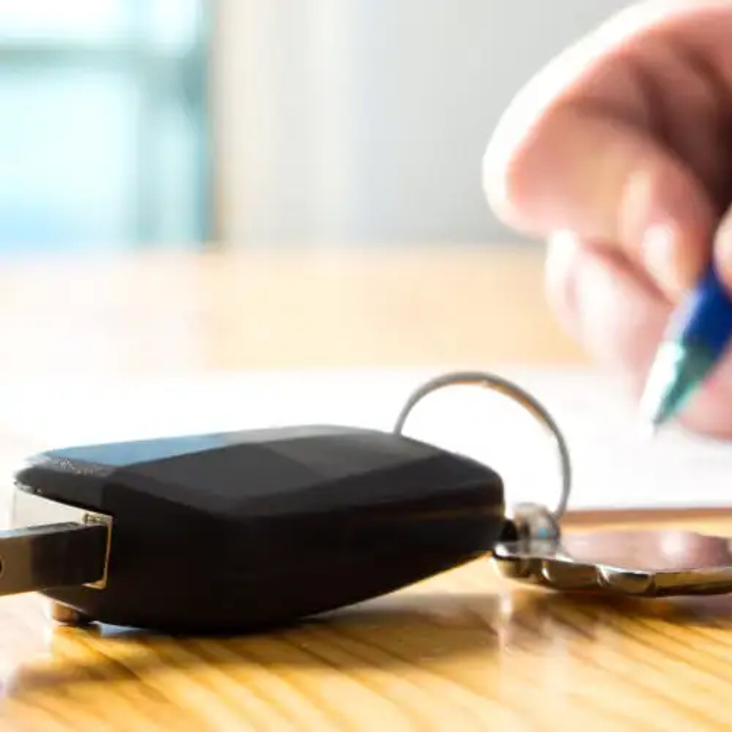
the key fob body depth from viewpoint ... 28 cm
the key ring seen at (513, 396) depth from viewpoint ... 33 cm
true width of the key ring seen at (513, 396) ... 2 cm
